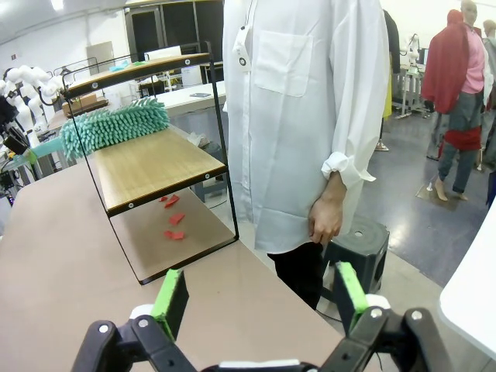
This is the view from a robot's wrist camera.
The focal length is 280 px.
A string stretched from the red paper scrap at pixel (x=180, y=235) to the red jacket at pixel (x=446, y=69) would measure 2.019m.
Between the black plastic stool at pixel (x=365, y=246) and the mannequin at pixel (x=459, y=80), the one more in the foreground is the black plastic stool.
